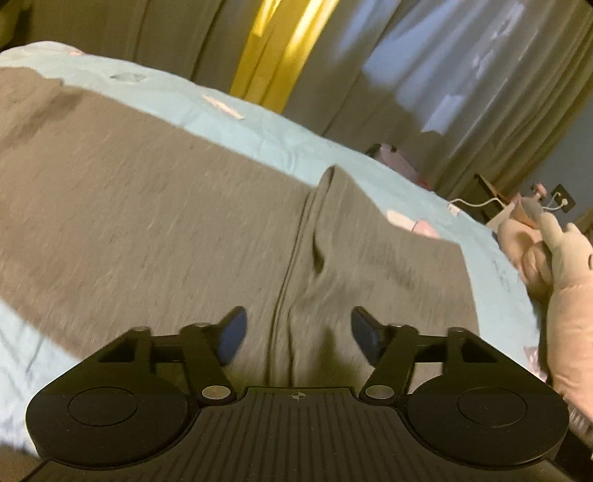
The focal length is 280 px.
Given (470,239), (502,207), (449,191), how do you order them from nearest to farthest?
1. (470,239)
2. (502,207)
3. (449,191)

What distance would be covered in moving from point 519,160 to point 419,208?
1.281m

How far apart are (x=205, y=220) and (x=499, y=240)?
0.713 m

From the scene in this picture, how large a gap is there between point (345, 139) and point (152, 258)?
3.716 feet

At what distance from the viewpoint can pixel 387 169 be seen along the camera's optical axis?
503 millimetres

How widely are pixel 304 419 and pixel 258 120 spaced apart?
1.314 feet

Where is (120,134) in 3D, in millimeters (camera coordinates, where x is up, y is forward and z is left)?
(90, 169, 136)

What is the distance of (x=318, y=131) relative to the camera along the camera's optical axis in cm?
103.8

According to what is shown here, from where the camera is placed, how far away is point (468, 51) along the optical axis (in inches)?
30.44

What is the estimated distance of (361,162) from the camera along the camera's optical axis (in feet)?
1.498

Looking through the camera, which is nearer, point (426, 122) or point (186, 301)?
point (186, 301)

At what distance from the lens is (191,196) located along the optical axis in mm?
179

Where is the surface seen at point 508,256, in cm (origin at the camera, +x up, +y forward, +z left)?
(-1.4, 54.9, -52.8)

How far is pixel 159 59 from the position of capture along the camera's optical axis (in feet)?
2.423

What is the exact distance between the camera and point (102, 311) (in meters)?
0.110

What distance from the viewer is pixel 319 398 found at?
0.061 m

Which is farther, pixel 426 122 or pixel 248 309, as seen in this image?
pixel 426 122

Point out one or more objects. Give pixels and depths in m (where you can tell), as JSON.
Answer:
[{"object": "light blue bed sheet", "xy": [259, 122], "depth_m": 0.375}, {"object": "yellow strip", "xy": [274, 48], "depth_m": 0.812}, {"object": "pink plush toy", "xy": [566, 274]}]
